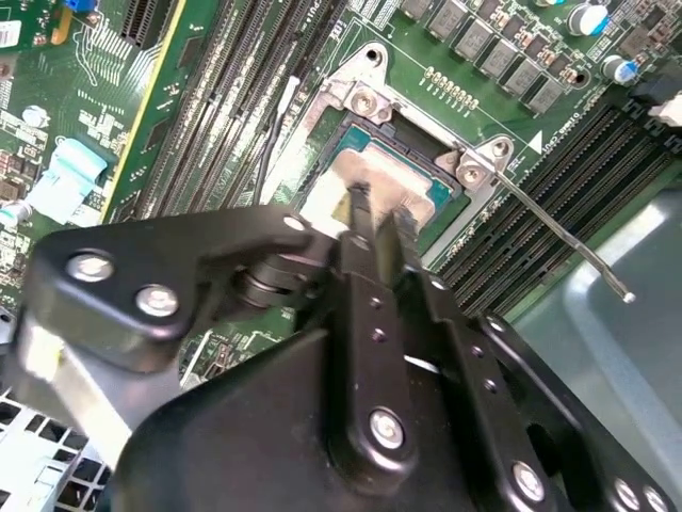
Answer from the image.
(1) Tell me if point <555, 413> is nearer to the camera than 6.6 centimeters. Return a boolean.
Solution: False
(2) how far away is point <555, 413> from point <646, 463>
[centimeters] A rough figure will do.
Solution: They're about 5 centimeters apart.
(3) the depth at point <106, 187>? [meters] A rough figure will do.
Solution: Roughly 0.17 meters.
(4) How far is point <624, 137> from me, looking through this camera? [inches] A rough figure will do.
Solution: About 6 inches.
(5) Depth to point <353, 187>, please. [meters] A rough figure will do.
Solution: Somewhere near 0.15 meters.
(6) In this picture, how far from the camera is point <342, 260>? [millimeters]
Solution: Looks like 105 millimeters.
